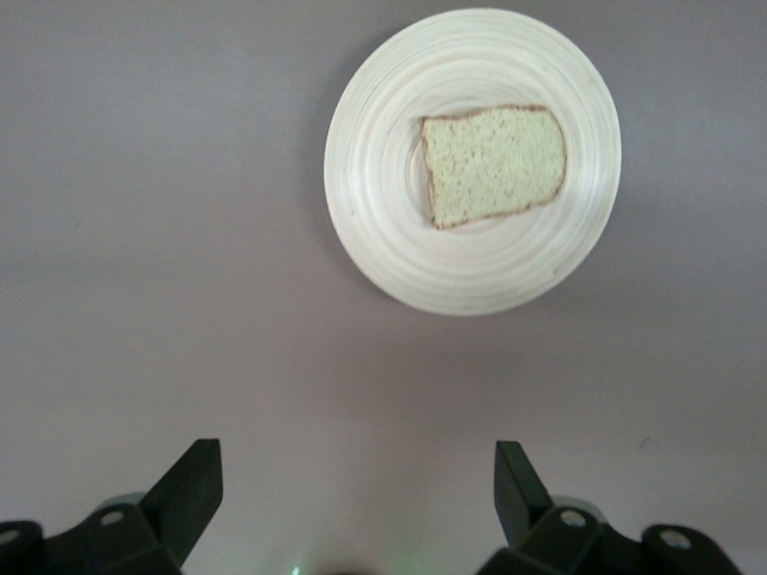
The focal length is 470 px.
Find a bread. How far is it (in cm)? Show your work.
Position in the image: (496, 163)
Edges: (428, 174), (566, 152)
Size in the image = √((566 − 428)² + (174 − 152)²) = 140 px
True size ≈ 14.2 cm
Distance from the camera = focal length × true size ÷ size in the image = 470 × 14.2 ÷ 140 = 47.7 cm
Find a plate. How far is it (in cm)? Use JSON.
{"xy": [385, 228], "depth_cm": 50.7}
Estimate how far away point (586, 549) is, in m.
0.10
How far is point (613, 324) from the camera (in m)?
0.57
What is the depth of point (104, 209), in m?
0.51
